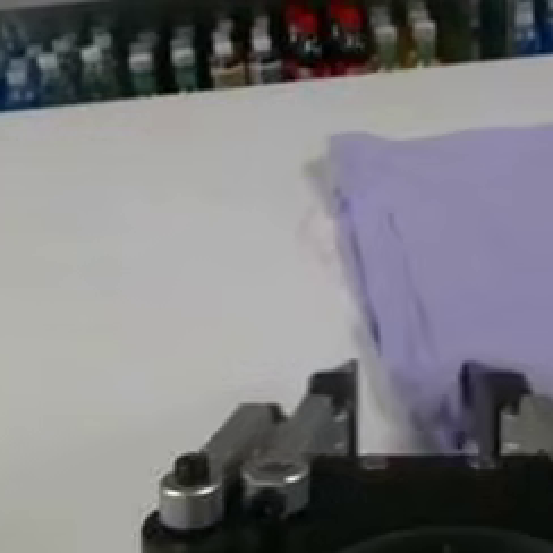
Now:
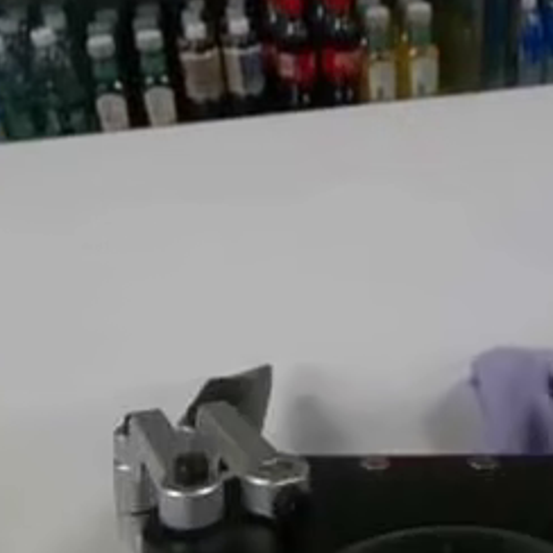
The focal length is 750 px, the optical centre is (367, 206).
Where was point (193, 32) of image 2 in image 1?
[222, 50]
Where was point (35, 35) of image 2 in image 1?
[84, 53]
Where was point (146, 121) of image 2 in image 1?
hidden
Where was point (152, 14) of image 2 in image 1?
[188, 35]
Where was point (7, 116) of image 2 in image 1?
hidden
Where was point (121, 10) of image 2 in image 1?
[160, 31]
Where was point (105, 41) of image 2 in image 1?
[145, 58]
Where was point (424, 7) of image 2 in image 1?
[430, 26]
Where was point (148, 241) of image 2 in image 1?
[138, 164]
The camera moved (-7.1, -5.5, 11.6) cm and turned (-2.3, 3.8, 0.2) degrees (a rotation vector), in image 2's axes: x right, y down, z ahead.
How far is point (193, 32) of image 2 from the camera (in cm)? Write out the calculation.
Same point in image 1: (222, 50)
Lens distortion: small
With the camera's turn undone = (222, 50) rotated by (2.3, -3.8, -0.2) degrees = (167, 16)
Disparity in x = 167 - 193 = -26 px
Pixels from centre = 167 - 367 = -200 px
Depth = (focal length * move right - pixels from centre * move ahead) / disparity = (750 * (-7.1) - (-200) * 11.6) / (-26) = (-5325 - (-2320)) / (-26) = -3005 / (-26) = 115.6 cm
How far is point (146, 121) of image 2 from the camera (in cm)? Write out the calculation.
Same point in image 1: hidden, so can't triangulate
Depth ~ 122.2 cm
